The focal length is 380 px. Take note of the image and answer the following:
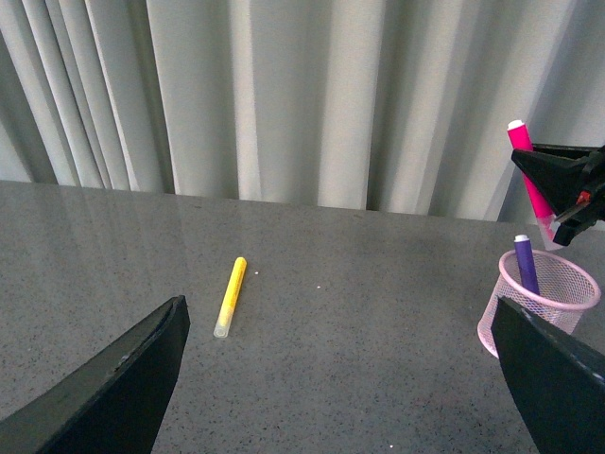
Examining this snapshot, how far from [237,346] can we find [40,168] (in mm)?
601

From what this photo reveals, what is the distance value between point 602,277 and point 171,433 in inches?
23.53

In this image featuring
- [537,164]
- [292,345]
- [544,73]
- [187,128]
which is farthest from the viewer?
[187,128]

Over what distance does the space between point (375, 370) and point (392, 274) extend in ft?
0.555

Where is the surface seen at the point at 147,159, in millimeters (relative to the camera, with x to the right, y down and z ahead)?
(-280, -132, 680)

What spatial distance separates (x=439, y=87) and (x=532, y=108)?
14.4 centimetres

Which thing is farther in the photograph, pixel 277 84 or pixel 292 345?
pixel 277 84

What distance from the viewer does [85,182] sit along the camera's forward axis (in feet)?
2.292

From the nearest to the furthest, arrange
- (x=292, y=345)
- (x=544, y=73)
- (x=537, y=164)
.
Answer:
(x=537, y=164) < (x=292, y=345) < (x=544, y=73)

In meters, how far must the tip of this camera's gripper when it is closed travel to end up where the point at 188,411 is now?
0.294

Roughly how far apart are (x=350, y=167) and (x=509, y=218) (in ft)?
1.043

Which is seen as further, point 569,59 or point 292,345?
point 569,59

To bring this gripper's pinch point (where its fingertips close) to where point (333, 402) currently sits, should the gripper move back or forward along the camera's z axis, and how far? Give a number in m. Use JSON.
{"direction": "forward", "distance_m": 0.249}

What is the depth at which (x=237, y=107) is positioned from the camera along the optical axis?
60.3 centimetres

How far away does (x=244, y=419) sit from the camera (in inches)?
13.07

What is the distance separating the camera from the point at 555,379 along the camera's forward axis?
7.8cm

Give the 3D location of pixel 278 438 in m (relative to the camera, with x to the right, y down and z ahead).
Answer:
(-0.020, 0.175, 0.319)

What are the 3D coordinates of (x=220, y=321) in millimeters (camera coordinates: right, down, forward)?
(-92, 100, 424)

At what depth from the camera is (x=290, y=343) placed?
16.08 inches

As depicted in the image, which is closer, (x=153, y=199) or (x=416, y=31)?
(x=416, y=31)

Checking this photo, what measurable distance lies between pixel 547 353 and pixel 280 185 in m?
0.615

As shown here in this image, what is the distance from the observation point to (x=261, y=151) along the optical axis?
627 mm

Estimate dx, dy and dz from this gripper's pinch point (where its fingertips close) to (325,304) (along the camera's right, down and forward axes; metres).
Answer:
(0.020, 0.067, 0.364)

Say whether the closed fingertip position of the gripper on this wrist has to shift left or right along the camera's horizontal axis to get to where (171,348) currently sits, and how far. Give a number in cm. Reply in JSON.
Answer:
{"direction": "left", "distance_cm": 4.0}

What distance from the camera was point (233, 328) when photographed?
0.424 m

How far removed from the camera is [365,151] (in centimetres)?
61.9

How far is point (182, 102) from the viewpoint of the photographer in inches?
23.39
